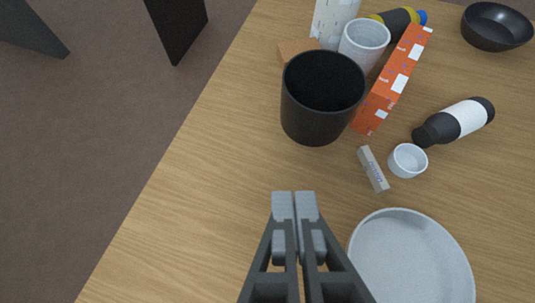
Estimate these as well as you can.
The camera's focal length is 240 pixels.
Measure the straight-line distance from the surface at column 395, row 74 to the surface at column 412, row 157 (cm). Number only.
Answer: 11.6
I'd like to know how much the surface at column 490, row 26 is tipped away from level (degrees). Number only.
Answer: 0
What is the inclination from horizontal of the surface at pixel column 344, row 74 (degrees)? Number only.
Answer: 89
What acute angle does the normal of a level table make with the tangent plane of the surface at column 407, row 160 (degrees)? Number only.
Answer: 90
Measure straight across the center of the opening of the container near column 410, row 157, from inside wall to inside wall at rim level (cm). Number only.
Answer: 3.9
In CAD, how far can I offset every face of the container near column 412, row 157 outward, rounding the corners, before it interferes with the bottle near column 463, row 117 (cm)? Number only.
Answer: 0.8
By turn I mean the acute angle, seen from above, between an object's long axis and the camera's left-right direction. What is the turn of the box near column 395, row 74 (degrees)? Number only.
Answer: 57
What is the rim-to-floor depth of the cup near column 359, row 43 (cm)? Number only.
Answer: 6.4
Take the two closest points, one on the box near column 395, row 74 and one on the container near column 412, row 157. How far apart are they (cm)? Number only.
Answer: 3.4
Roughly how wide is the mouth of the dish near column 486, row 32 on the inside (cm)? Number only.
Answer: 11.1
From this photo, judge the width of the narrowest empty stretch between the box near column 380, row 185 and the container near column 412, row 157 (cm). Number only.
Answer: 2.2
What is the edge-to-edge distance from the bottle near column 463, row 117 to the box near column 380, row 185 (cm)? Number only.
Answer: 6.8
